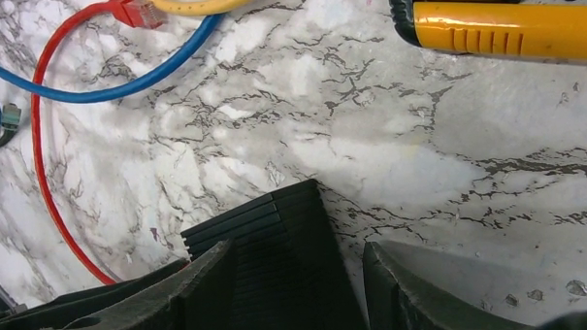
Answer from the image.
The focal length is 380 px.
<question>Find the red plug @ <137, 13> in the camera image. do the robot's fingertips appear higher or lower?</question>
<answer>lower</answer>
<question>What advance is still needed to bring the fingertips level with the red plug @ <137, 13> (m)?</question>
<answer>0.112 meters</answer>
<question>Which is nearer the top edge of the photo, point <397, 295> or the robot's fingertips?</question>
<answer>the robot's fingertips</answer>
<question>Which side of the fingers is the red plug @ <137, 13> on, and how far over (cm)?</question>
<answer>left 8.2 centimeters</answer>
